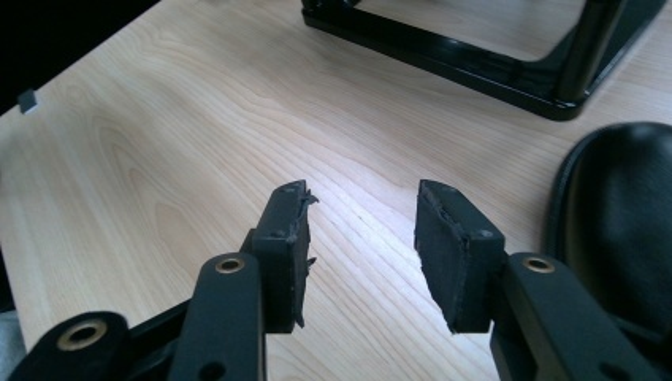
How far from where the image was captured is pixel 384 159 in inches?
9.50

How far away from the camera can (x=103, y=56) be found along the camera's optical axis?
1.444 feet

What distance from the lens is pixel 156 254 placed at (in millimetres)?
252

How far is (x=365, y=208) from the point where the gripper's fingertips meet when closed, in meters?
0.11

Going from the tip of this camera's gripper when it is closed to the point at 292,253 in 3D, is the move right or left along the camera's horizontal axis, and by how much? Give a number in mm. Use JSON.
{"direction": "left", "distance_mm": 18}

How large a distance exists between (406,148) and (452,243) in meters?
0.17

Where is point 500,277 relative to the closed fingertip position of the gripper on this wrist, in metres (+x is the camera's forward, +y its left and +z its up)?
(-0.040, -0.026, -0.012)

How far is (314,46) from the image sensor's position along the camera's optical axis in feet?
1.08

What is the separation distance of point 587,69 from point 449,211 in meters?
0.17

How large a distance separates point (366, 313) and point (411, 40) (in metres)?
0.22

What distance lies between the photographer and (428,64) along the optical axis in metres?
0.27

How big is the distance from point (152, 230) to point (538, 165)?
0.27 meters

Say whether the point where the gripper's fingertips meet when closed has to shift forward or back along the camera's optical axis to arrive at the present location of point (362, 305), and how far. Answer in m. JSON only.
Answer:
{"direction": "forward", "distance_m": 0.081}

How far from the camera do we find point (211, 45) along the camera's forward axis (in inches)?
15.07

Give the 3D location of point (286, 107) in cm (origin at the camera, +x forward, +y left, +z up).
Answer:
(29.6, 4.2, 7.1)

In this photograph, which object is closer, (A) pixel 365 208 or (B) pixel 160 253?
(A) pixel 365 208

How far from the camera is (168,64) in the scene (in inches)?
15.20

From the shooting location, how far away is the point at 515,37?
268 millimetres

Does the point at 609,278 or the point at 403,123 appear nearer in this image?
the point at 609,278

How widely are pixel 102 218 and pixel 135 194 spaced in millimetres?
33

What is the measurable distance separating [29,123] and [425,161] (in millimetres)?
458

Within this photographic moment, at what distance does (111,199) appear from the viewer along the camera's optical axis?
0.30 meters

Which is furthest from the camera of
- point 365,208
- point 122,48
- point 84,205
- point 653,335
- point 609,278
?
point 122,48

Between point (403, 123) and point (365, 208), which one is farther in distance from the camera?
point (403, 123)

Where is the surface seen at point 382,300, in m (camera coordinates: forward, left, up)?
(0.192, -0.027, -0.062)

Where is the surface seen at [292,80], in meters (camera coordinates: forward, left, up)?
(0.314, 0.039, 0.100)

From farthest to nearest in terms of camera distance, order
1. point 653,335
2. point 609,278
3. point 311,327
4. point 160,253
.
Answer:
point 160,253 > point 311,327 > point 609,278 > point 653,335
